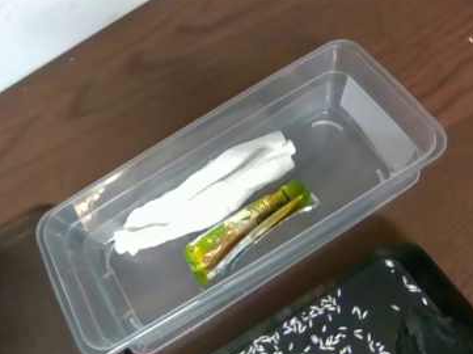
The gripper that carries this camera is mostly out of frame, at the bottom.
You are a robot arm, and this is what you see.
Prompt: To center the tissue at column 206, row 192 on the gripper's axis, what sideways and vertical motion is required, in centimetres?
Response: 2.1 cm to the right; 11.0 cm down

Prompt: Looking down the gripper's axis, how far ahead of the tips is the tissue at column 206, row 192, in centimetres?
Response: 30.4 cm

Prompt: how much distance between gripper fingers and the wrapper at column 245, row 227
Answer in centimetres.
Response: 31.1 cm

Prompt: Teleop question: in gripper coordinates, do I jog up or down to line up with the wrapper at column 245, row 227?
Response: down

